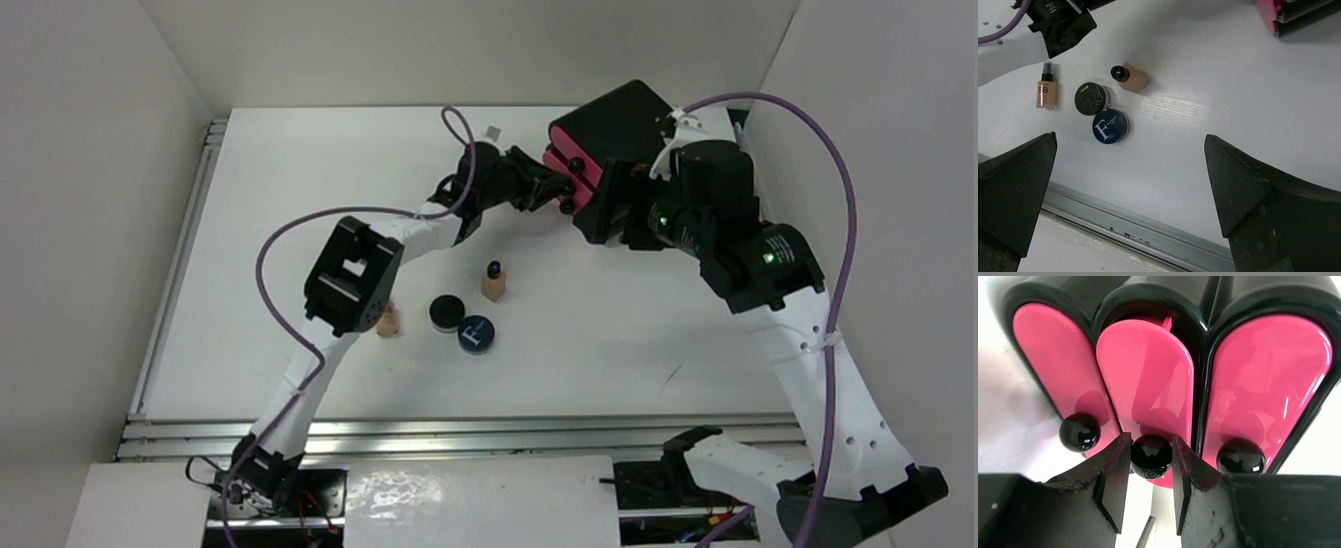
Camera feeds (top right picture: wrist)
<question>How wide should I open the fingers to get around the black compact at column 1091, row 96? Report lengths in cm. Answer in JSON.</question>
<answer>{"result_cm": 6.6}</answer>
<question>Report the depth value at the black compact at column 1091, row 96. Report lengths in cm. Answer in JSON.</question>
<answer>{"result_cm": 48.9}</answer>
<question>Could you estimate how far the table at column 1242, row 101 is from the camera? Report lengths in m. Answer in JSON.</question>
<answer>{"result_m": 0.415}</answer>
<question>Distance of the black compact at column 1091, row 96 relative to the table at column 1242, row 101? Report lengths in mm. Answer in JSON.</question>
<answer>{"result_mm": 259}</answer>
